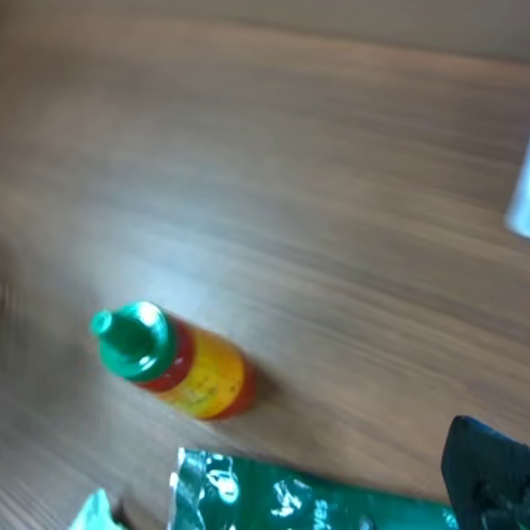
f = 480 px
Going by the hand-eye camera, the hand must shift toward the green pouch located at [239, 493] down.
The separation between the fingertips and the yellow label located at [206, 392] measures 200 millimetres.
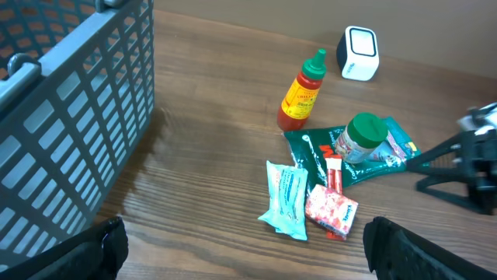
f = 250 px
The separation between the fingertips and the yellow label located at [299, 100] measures 393 millimetres.
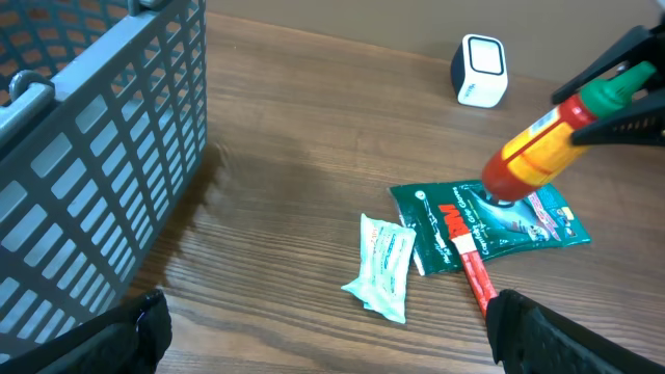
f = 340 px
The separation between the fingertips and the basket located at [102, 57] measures 192 millimetres.
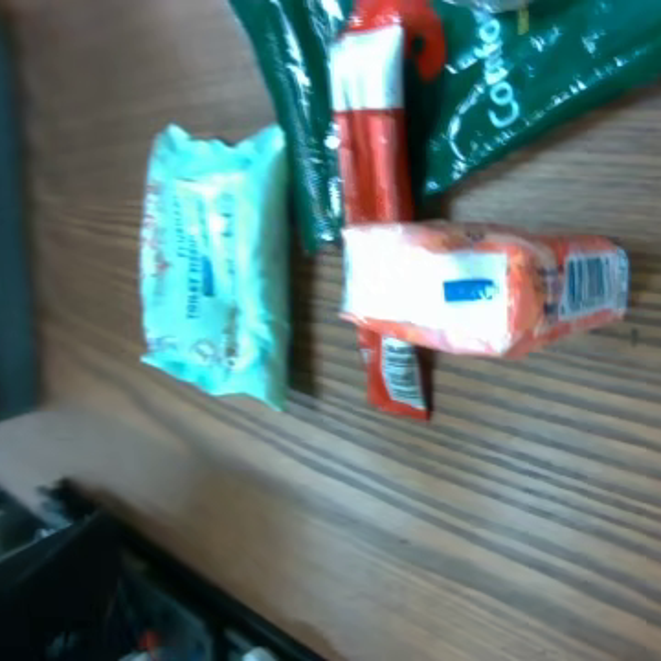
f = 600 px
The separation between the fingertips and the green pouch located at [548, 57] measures 146 millimetres.
